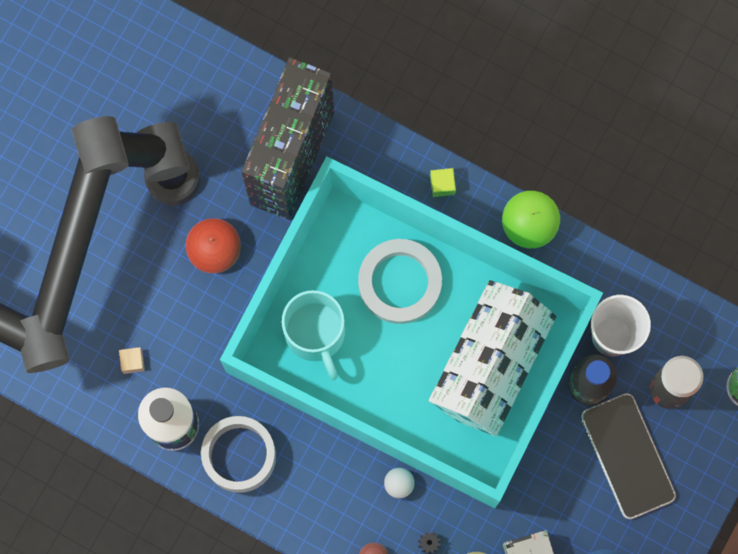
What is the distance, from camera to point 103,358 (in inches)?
115.17

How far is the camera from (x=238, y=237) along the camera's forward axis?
2912 millimetres

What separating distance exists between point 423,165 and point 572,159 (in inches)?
31.27

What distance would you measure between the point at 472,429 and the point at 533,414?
138mm

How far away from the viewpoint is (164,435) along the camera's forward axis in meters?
2.778

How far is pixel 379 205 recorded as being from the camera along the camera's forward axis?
2.921 metres

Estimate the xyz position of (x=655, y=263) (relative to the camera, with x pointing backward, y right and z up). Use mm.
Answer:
(-2946, 386, 18)

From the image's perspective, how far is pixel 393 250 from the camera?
9.589ft

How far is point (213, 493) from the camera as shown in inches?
113.87

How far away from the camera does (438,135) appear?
3.725m

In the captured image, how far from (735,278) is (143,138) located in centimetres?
130.4

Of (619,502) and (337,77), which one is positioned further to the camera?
(337,77)

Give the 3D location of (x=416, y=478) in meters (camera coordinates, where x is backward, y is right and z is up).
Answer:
(-2.895, 0.063, -0.267)

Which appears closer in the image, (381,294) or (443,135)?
(381,294)

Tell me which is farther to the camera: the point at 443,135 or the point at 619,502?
the point at 443,135

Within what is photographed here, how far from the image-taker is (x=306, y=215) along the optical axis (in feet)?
9.346

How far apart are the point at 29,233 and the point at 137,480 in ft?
2.549
